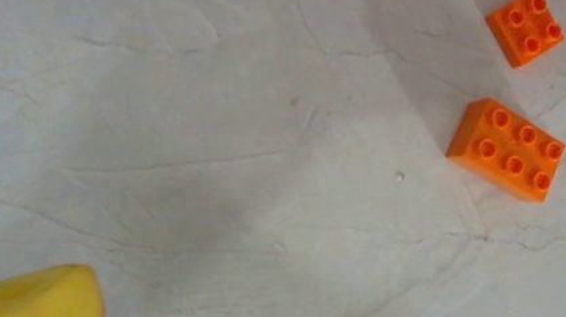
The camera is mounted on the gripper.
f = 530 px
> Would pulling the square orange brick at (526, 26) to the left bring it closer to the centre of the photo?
Yes.
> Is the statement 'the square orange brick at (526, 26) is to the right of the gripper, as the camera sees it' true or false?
True.
